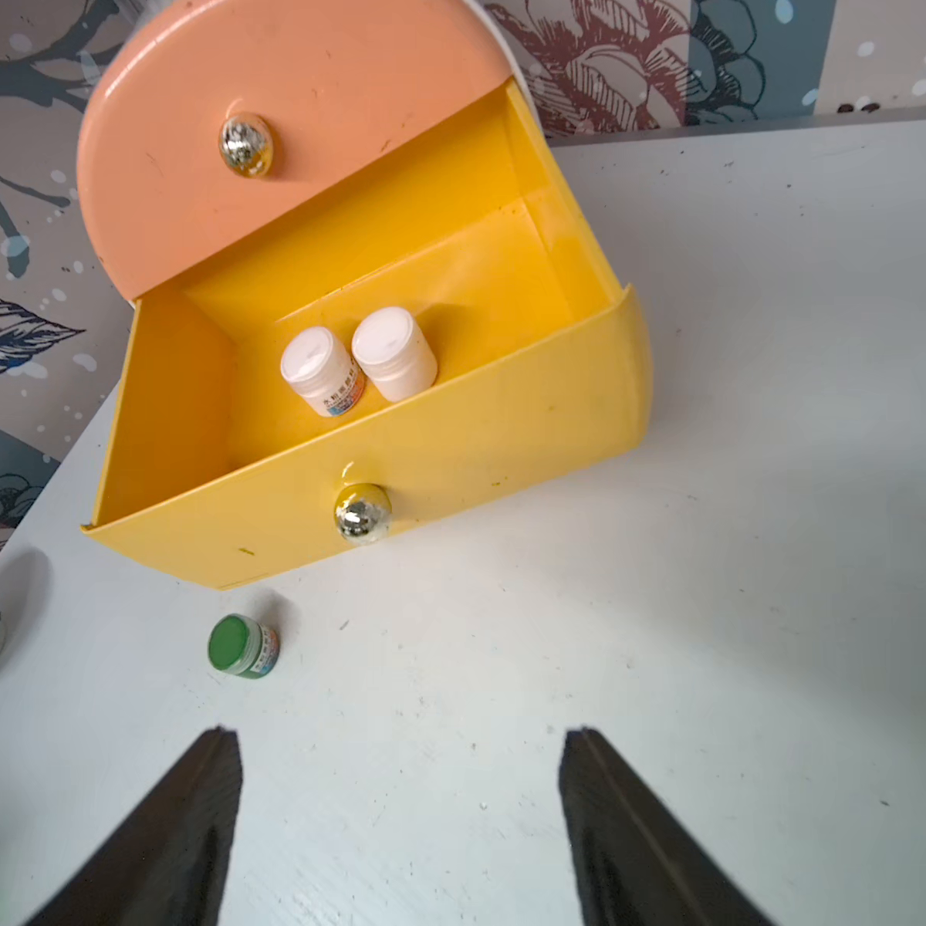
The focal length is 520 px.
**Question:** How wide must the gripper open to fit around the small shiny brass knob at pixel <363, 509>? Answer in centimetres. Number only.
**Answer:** 2.1

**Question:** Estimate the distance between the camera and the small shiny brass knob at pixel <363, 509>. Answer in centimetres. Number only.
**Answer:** 19.7

